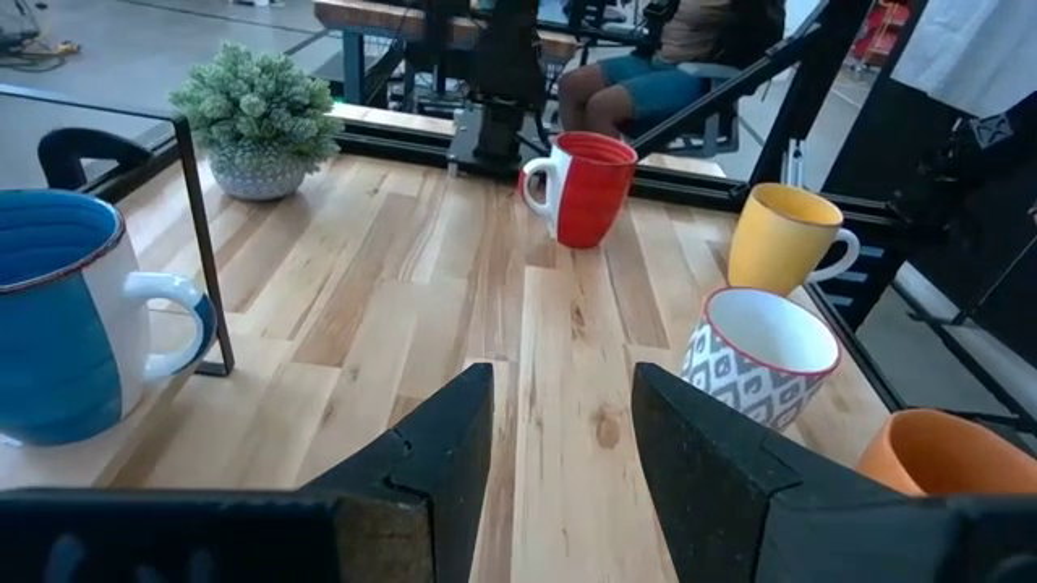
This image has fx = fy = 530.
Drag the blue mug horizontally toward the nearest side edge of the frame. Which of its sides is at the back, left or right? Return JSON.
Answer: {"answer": "right"}
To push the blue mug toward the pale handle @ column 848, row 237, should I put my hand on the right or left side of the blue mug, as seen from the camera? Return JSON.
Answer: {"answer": "left"}
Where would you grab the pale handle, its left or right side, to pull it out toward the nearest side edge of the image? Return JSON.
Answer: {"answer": "right"}
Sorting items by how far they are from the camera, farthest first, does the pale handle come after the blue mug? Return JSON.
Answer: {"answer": "no"}
